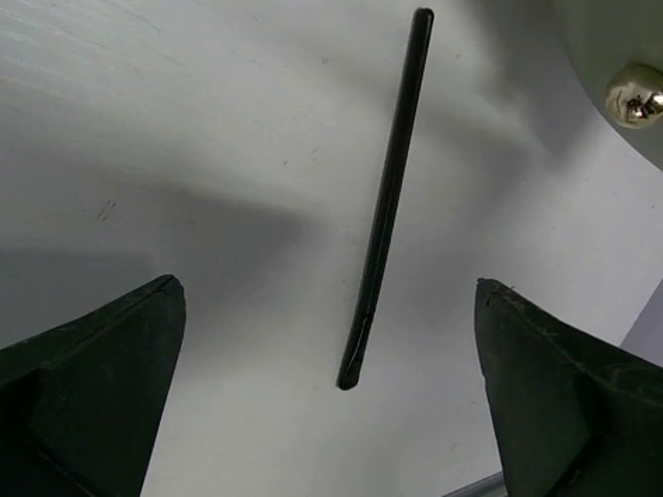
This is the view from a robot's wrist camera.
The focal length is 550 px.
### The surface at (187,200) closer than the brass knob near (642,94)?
yes

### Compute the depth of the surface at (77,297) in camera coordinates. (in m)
Roughly 0.156 m.

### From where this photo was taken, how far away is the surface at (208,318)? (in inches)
7.6 in.

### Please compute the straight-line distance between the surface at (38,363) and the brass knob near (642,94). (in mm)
It comes to 199 mm.

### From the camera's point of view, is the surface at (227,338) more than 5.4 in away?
yes

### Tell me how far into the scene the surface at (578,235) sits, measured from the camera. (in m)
Roughly 0.379 m from the viewpoint.

